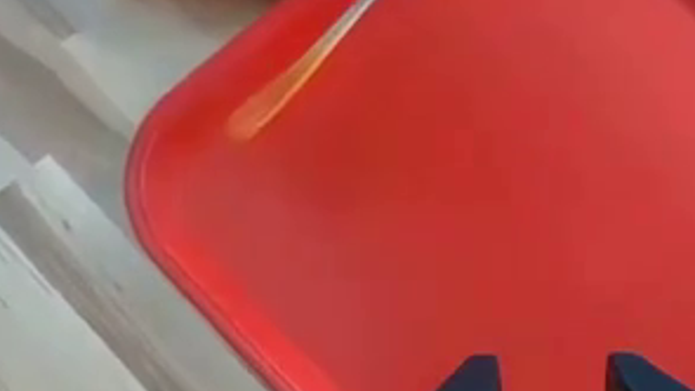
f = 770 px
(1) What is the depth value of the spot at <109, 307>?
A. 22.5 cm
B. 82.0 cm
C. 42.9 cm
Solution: C. 42.9 cm
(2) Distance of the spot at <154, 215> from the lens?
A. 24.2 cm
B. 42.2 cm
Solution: B. 42.2 cm
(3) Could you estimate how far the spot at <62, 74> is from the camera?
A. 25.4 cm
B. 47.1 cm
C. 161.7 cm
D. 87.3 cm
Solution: B. 47.1 cm
